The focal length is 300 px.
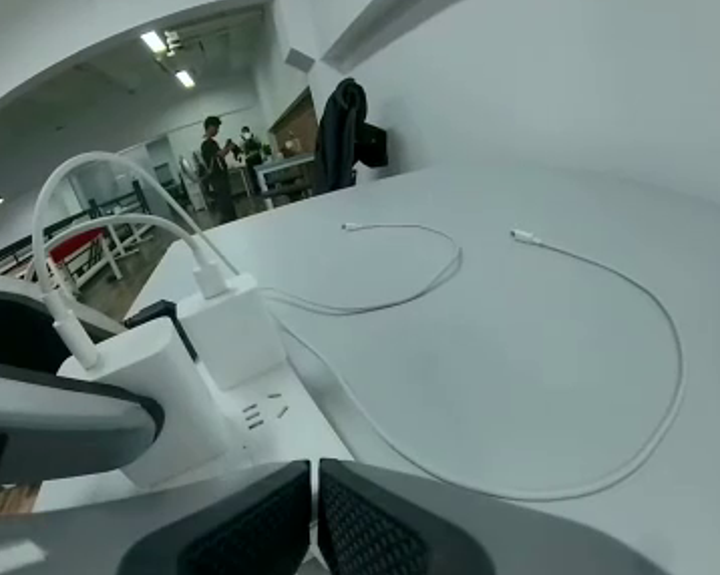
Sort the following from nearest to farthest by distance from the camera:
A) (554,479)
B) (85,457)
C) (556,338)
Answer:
(85,457), (554,479), (556,338)

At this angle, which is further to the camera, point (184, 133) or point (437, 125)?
point (184, 133)

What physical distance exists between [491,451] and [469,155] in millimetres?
1397

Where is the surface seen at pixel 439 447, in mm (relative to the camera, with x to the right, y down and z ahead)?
(42, 80, 140)

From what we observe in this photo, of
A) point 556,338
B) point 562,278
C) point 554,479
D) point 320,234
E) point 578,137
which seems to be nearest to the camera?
point 554,479

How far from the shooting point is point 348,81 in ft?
4.759

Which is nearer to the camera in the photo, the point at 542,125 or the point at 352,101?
the point at 542,125

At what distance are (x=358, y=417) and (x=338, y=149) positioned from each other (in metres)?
1.616

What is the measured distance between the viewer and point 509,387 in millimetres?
167

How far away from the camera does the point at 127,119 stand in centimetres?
430.2

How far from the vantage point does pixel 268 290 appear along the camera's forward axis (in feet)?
1.112

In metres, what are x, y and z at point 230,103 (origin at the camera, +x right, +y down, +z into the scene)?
(-2.400, -3.612, 5.053)

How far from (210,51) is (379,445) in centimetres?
660.7

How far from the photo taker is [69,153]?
3.962m

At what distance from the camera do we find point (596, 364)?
0.544 feet

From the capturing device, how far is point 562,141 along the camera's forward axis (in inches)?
32.64

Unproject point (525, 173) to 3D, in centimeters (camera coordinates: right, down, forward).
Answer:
(40.4, -27.7, 68.1)

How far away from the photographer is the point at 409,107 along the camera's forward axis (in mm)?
1585

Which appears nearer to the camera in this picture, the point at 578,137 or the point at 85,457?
the point at 85,457

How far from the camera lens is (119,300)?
2.721 m

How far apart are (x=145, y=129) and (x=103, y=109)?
0.919 meters

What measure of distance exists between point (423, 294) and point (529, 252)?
142 mm

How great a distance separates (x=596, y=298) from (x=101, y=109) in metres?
6.991
